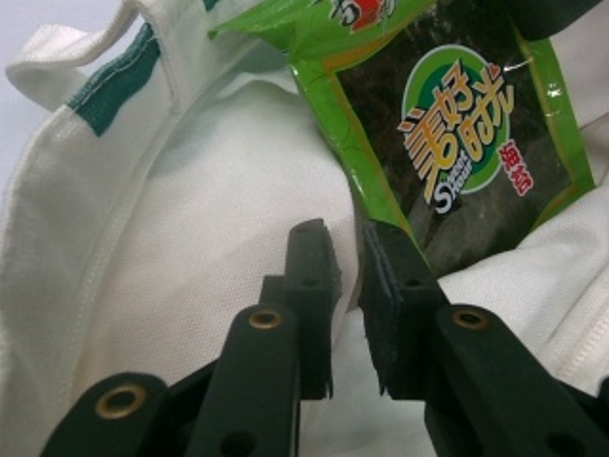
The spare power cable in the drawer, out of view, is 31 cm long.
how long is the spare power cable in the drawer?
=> The spare power cable is 31 cm long.
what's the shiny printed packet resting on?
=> The packet is resting on white fabric.
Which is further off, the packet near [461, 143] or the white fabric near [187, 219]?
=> packet
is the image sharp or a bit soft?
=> a bit soft and low-res
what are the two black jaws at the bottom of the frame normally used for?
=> gripping and picking up objects
